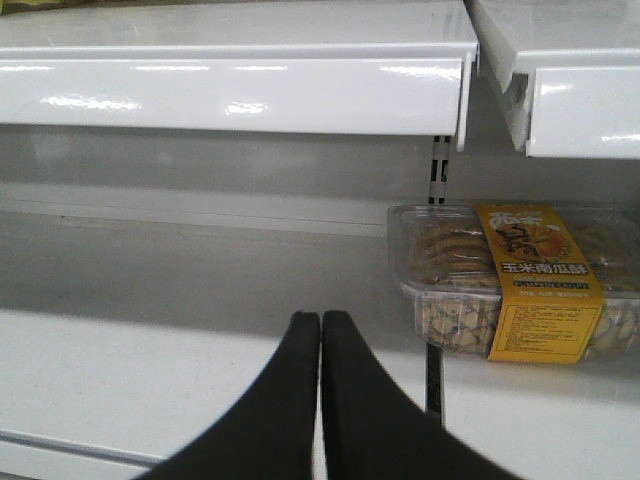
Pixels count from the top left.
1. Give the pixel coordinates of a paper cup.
not found
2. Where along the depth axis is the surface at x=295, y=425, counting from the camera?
7.1 cm
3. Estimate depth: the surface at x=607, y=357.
43.6 cm
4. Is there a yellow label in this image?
yep
